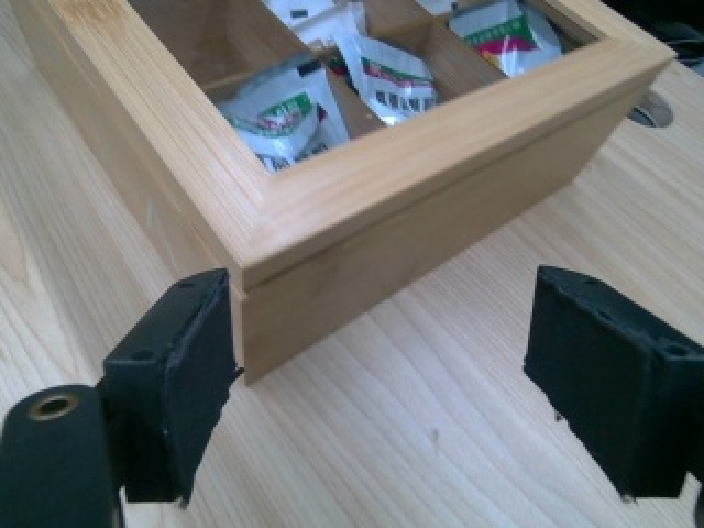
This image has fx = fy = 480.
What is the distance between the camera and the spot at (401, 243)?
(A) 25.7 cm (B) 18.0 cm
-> B
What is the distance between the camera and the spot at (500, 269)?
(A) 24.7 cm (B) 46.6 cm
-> A
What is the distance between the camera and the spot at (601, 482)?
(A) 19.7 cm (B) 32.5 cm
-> A
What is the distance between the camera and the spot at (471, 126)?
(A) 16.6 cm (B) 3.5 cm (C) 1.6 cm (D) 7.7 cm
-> A
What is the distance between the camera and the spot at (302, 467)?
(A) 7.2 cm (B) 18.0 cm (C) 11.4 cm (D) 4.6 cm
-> B
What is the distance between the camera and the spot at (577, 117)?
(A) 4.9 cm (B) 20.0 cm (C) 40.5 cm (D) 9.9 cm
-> B
